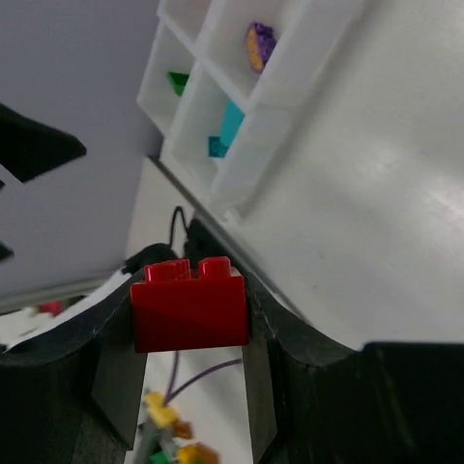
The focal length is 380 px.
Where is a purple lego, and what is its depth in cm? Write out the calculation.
Pixel: (259, 36)
Edge pixels: (251, 67), (265, 25)
Size in the image = √((265 − 251)² + (67 − 25)²) = 44 px
Actual size ≈ 5.1 cm
Distance = focal length × actual size ÷ size in the image = 380 × 5.1 ÷ 44 = 44.0 cm
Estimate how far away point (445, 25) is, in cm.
31.3
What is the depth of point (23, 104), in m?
0.580
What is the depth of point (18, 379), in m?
0.045
